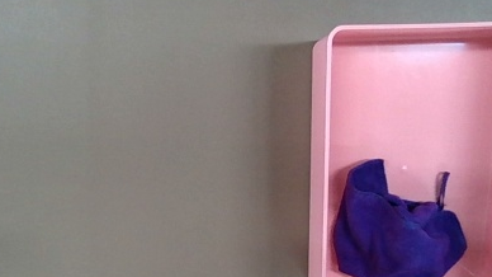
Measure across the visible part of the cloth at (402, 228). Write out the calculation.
True span ≈ 15.5 cm
Endpoints: (338, 215), (465, 242)
Span in pixels = √((465 - 338)² + (242 - 215)²) = 130 px
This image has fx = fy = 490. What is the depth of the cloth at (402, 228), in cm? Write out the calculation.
Depth = focal length × true span / span in pixels = 490 × 15.5 / 130 = 58.4 cm
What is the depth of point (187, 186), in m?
0.58
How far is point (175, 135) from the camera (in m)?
0.57
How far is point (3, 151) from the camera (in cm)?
56.4
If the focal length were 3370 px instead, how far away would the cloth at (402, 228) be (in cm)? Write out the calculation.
Depth = focal length × true span / span in pixels = 3370 × 15.5 / 130 = 401.8 cm
